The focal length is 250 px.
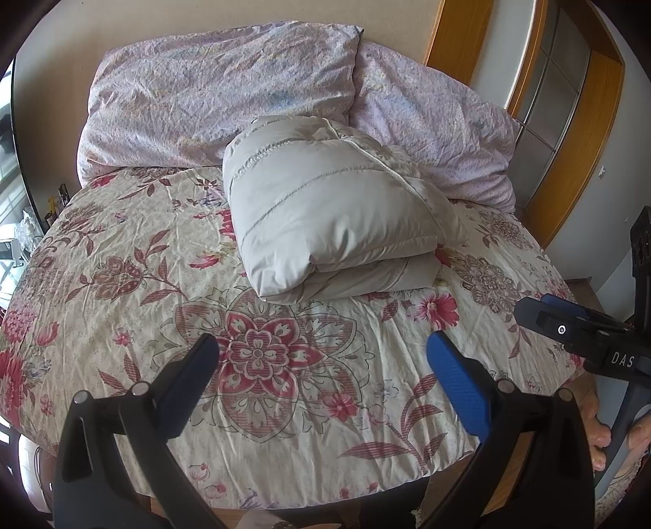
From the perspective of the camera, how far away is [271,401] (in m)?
0.188

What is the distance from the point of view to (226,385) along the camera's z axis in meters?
0.190

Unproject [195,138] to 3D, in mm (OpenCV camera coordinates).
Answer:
(-245, -240, 385)

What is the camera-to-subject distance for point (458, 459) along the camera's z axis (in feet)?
0.540

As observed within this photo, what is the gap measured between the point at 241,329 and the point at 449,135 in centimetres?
57.9

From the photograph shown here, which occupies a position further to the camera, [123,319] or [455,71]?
[455,71]

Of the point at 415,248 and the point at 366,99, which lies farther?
the point at 366,99

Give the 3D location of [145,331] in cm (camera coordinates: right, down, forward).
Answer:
(-18.1, 6.6, 20.0)

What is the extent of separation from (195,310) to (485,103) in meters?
0.802

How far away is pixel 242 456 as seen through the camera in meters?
0.148

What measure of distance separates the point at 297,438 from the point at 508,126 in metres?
0.900

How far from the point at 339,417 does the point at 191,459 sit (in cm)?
13.4

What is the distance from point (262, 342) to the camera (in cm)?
22.7

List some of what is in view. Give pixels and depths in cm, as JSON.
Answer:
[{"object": "flowered bedspread", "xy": [285, 407], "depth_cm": 18.7}]

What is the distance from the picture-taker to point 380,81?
42.1 centimetres

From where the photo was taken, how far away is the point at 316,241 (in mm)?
205

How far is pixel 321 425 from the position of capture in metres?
0.181

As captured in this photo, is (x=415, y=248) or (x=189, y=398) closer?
(x=189, y=398)
